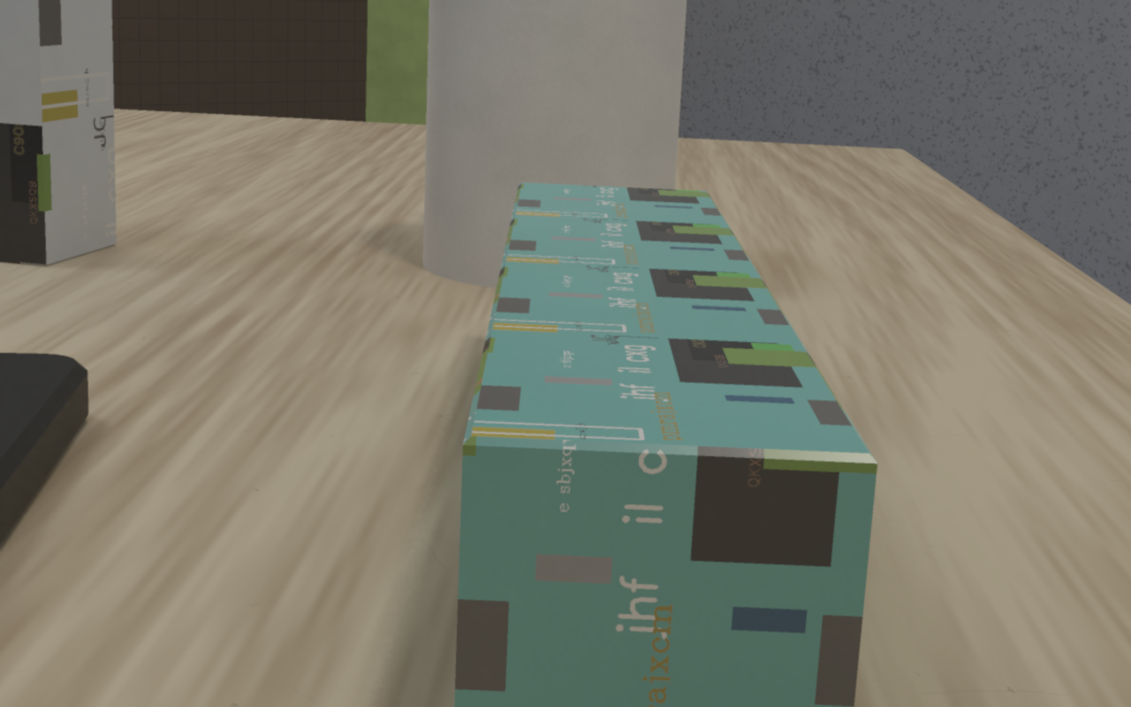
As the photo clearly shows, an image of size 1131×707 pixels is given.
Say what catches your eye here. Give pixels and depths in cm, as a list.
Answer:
- mug (542, 112): 43.7 cm

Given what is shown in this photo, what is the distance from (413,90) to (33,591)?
63.37 inches

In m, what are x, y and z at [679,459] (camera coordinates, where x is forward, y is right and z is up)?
(0.168, 0.012, -0.011)

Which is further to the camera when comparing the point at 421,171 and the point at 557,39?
the point at 421,171

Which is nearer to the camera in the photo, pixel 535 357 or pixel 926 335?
pixel 535 357

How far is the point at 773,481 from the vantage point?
0.17m

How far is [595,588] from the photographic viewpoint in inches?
6.75

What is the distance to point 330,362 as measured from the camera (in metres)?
0.36

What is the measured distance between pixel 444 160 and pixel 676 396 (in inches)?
10.97

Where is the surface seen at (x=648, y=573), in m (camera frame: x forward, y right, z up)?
(0.171, 0.009, -0.024)

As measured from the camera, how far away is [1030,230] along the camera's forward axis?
382.4cm

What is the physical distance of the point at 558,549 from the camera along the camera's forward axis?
17.0 centimetres

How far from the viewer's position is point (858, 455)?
169mm

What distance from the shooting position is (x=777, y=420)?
0.18 metres

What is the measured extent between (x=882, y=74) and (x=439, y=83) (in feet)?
12.42

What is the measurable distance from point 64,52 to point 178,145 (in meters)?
0.30

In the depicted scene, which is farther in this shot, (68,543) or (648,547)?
(68,543)

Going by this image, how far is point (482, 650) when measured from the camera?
0.568 feet
